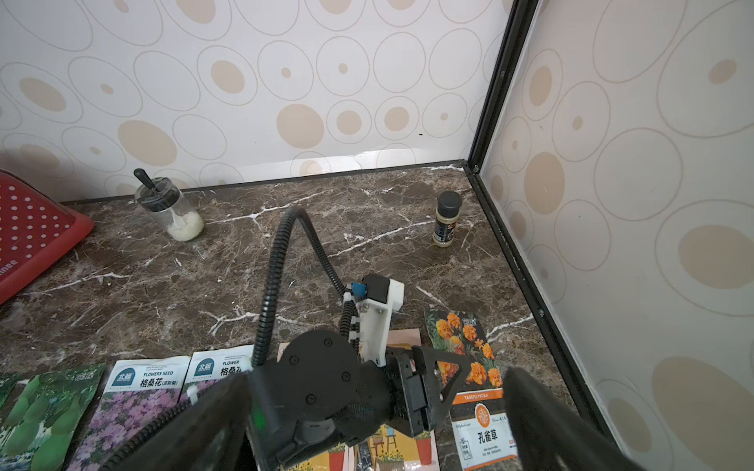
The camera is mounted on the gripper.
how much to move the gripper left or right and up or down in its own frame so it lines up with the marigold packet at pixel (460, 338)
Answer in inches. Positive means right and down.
(5.2, 9.2)
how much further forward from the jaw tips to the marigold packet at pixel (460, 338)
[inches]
9.5
